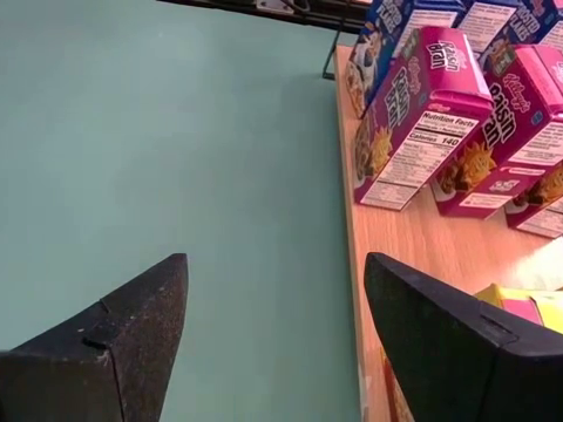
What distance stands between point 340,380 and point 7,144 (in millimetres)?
360

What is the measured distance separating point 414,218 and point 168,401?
24.1 cm

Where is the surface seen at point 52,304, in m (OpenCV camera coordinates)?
(-0.174, 0.071, 0.275)

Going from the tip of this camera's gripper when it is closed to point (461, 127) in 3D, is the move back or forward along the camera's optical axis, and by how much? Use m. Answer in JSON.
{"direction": "forward", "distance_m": 0.141}

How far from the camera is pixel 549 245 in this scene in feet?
1.140

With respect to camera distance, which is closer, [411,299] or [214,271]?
[411,299]

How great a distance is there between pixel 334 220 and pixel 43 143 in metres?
0.288

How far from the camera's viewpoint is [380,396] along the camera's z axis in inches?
9.89

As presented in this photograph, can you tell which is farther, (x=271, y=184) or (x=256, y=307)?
(x=271, y=184)

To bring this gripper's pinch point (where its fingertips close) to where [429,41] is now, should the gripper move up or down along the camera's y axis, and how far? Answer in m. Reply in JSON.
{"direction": "up", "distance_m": 0.130}

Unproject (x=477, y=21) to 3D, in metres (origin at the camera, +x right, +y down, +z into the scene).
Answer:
(0.164, -0.159, 0.330)

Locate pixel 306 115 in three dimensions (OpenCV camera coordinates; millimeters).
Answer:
(28, -109, 439)

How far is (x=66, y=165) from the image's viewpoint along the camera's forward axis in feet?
1.110

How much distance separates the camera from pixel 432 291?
0.277ft

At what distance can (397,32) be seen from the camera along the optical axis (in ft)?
1.059

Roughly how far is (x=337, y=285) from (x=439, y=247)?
8.9 centimetres

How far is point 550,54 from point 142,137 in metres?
0.341

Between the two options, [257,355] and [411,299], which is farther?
[257,355]

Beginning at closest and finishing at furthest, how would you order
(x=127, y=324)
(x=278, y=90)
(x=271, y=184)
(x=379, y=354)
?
(x=127, y=324), (x=379, y=354), (x=271, y=184), (x=278, y=90)

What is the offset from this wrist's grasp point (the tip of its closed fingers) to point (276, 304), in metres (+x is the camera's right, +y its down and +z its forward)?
(-0.007, 0.059, 0.204)

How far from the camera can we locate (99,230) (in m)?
0.314

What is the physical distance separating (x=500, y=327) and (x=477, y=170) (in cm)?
26.2

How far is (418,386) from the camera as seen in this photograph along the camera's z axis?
0.282 ft

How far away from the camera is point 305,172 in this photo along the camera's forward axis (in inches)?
15.50

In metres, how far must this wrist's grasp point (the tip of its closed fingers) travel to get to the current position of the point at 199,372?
0.203

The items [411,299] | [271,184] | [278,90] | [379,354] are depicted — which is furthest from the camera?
[278,90]

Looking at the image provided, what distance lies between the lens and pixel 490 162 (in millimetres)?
290
